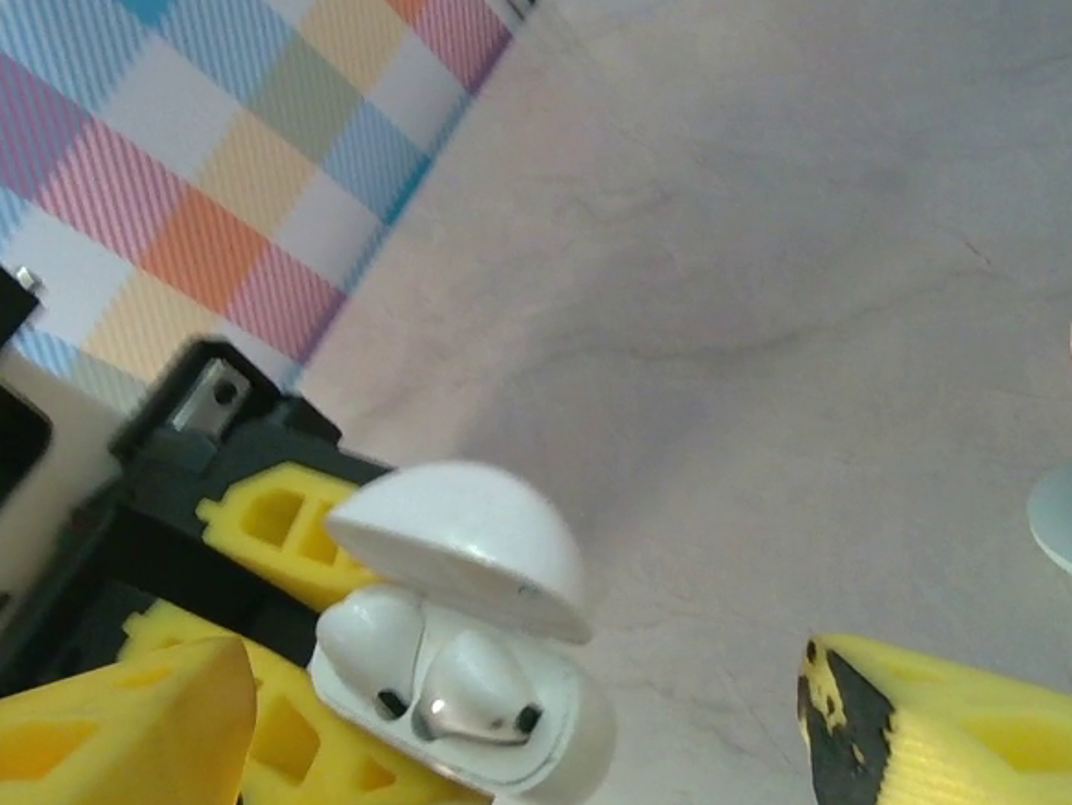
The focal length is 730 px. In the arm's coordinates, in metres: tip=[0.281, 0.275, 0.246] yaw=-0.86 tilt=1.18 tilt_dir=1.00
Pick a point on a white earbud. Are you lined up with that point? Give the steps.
White earbud: at (477, 697)
Where the gripper would land, going straight down: (524, 673)
Offset right in the image ≈ -0.005 m
Offset up in the image ≈ -0.002 m
Image right, in the arm's axes = (cos(yaw), sin(yaw)) = (cos(-0.86), sin(-0.86)) = (0.652, -0.758)
Image up, in the arm's axes = (-sin(yaw), cos(yaw)) = (0.758, 0.652)
Move = offset right × image right + offset up × image up = -0.005 × (0.652, -0.758) + (-0.002) × (0.758, 0.652) = (-0.005, 0.002) m
Goal = tip + move = (0.281, 0.275) + (-0.005, 0.002) = (0.276, 0.277) m
Distance to move = √((-0.005)² + 0.002²) = 0.005 m
Lined up (within 0.02 m)? 0.005 < 0.02, so yes
